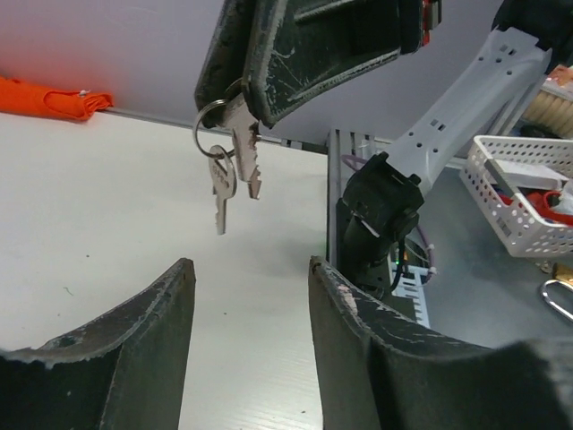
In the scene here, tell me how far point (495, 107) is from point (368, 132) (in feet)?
1.180

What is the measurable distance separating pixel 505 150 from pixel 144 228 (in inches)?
24.90

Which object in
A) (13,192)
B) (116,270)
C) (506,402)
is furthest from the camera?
(13,192)

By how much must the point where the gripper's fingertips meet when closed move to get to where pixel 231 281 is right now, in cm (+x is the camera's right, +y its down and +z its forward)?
(-5.7, 6.5, 33.8)

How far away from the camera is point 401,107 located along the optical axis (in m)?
0.749

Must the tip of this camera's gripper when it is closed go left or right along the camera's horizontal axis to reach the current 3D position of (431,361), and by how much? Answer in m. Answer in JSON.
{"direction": "right", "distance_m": 0.030}

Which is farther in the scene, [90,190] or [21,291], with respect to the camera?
[90,190]

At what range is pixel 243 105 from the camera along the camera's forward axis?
11.3 cm

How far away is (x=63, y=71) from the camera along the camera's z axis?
2.382 ft

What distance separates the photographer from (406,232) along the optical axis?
46.6 cm

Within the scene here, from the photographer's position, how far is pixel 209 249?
51.7 centimetres

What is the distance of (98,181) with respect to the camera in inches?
22.30

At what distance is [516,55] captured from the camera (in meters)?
0.425

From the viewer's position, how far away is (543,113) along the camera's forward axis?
0.833 meters

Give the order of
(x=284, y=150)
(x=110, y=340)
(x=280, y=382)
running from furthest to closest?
1. (x=284, y=150)
2. (x=280, y=382)
3. (x=110, y=340)

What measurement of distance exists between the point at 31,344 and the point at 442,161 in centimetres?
48.7

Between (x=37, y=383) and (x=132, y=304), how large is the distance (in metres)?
0.055

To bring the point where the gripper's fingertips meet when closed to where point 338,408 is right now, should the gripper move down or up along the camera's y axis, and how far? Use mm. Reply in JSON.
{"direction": "down", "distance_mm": 27}

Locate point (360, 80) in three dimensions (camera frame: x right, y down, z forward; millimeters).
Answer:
(132, -245, 715)

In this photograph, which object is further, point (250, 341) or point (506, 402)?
point (250, 341)

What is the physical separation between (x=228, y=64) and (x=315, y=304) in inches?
3.14

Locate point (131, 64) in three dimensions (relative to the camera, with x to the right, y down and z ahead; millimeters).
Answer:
(-296, -285, 712)

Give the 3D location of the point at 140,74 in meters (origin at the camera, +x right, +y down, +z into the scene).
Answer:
(-0.283, -0.270, 0.725)

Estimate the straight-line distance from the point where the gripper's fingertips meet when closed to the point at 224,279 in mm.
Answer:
351

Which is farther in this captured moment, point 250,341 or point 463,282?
point 463,282

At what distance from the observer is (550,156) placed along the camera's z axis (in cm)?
74.4

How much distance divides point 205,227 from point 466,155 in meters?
0.524
